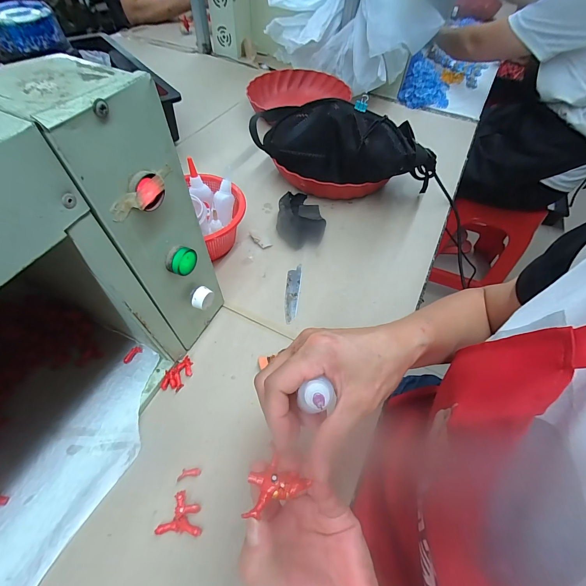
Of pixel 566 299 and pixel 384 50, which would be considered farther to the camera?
pixel 384 50

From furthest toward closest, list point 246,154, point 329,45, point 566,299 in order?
point 329,45
point 246,154
point 566,299

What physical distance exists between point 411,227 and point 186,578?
55.2 centimetres

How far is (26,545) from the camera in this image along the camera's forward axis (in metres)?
0.27

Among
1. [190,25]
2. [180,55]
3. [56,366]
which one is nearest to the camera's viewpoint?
[56,366]

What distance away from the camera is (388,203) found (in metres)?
0.58

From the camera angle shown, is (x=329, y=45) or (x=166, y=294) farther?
(x=329, y=45)

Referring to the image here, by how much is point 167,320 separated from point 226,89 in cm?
92.3

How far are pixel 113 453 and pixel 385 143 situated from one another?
0.55m

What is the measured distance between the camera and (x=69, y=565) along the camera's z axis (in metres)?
0.27

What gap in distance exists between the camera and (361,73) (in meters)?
0.72

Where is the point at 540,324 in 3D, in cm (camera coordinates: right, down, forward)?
(17.4, 2.2, 21.5)

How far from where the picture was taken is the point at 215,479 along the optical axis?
1.045 feet

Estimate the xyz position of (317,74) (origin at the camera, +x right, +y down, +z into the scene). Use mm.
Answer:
(62, -557, 778)

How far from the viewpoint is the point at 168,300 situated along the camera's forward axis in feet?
1.05

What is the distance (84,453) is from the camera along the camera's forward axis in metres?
0.31

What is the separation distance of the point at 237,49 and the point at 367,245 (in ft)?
2.69

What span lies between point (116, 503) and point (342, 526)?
0.23 metres

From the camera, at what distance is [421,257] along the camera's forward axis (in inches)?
19.60

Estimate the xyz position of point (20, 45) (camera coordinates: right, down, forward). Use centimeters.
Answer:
(-27.9, -25.3, 31.2)

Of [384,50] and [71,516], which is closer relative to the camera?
[71,516]

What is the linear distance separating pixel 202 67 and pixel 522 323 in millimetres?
1109

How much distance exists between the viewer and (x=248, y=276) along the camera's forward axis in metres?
0.47
